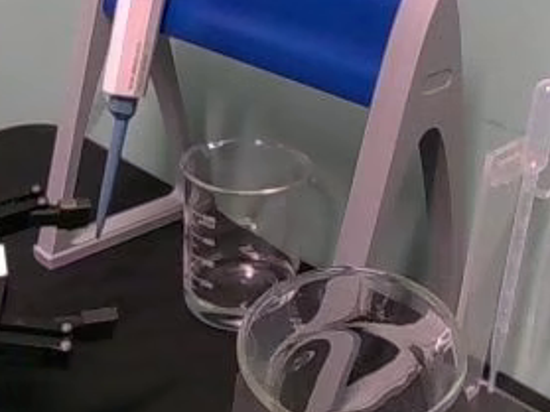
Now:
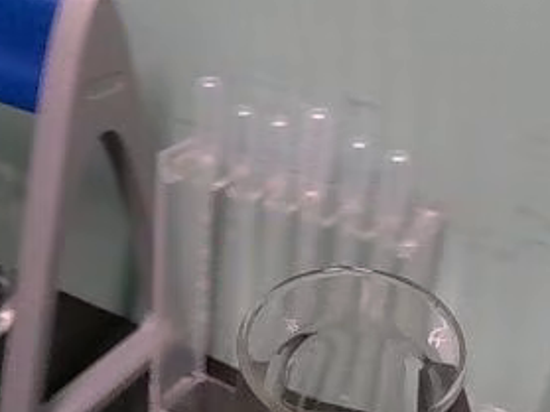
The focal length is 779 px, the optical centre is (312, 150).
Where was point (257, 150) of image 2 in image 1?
out of view
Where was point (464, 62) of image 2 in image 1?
out of view
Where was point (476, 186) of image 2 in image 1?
out of view
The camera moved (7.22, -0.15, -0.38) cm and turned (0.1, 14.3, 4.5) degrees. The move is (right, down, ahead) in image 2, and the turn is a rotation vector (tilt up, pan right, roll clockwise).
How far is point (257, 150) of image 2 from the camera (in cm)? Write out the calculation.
Same point in image 1: out of view, so can't triangulate
Depth: about 42.8 cm
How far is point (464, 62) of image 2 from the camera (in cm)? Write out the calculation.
Same point in image 1: out of view, so can't triangulate
Depth: about 41.1 cm
